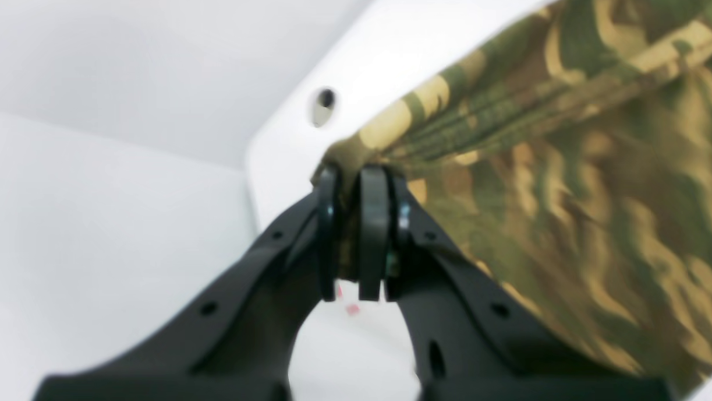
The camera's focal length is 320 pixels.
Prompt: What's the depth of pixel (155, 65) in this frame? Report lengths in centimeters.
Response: roughly 51.9 centimeters

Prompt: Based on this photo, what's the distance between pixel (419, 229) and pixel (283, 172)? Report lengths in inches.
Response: roughly 20.1 inches

